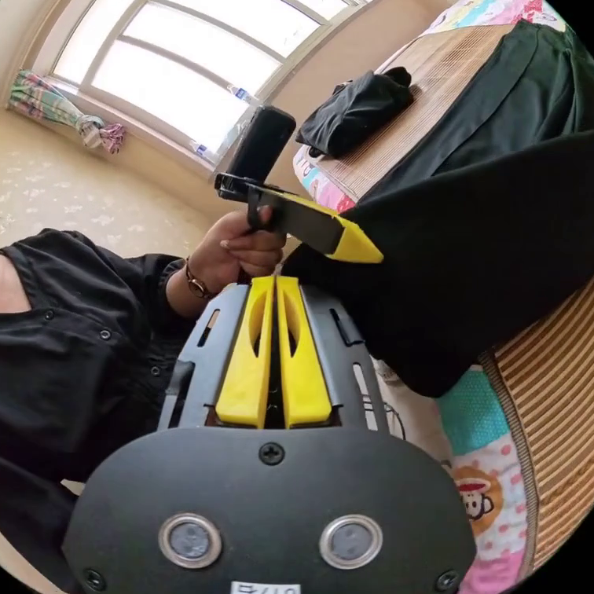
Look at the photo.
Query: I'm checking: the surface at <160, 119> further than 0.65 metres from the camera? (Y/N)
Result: Y
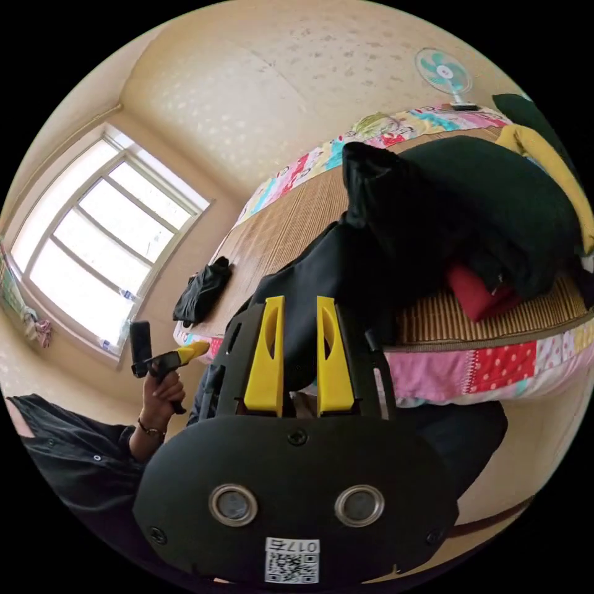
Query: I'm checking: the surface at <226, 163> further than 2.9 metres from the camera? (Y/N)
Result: N
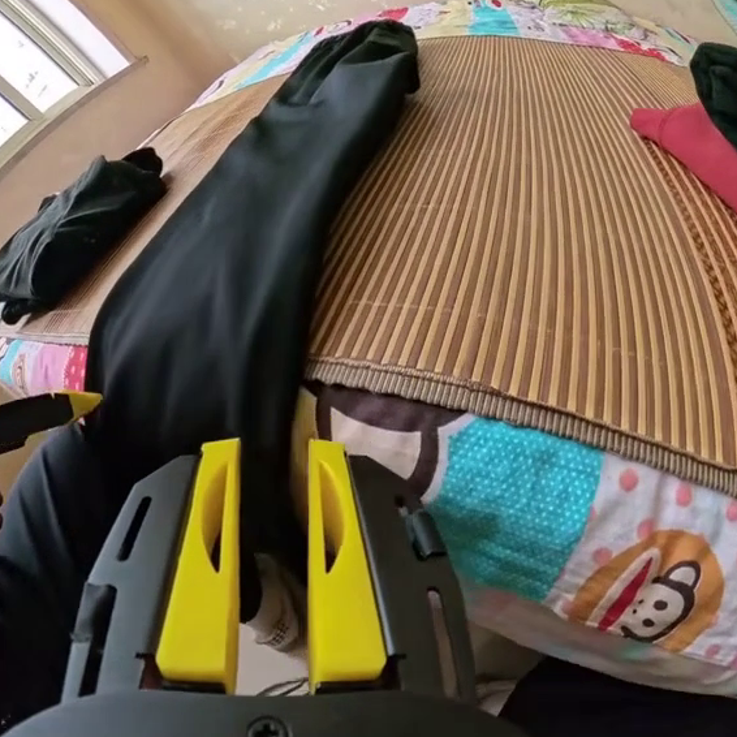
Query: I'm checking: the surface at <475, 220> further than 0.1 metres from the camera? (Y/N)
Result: Y
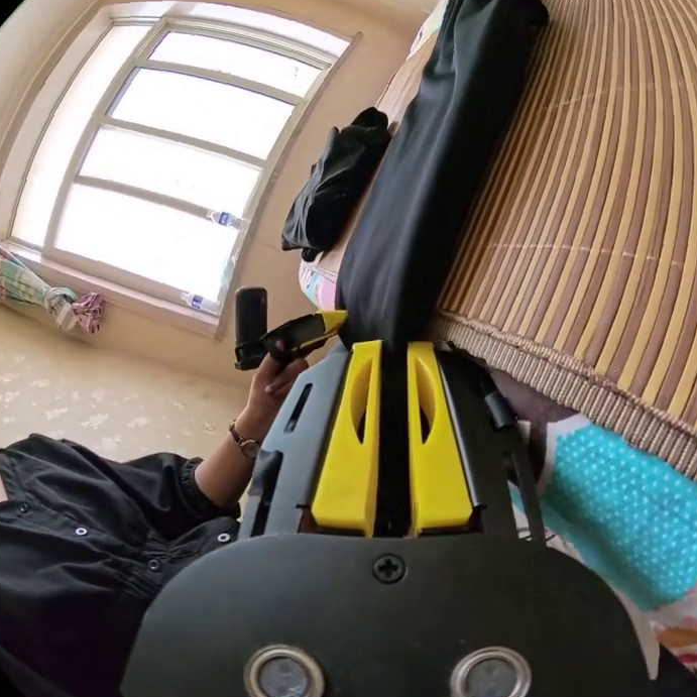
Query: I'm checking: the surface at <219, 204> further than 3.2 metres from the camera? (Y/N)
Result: N
